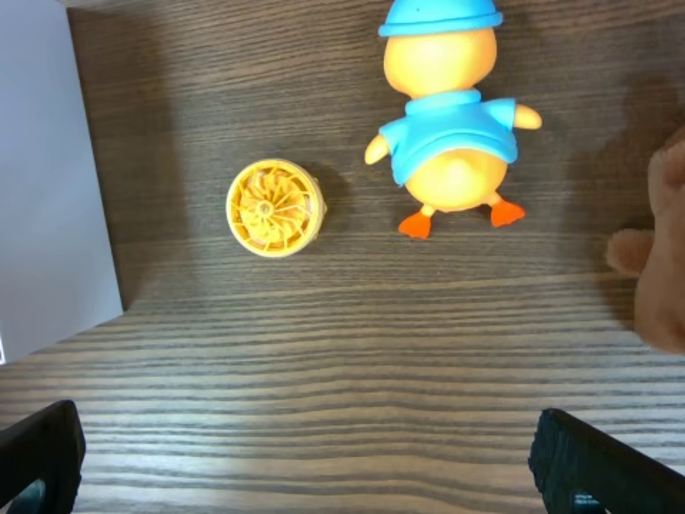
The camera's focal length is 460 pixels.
**If the arm carries something sideways from the yellow toy wheel to the duck, which direction does it move across the picture, left or right?**
right

**If the yellow toy wheel were pushed straight toward the duck, which way would it move from the camera's view, left or right?**
right

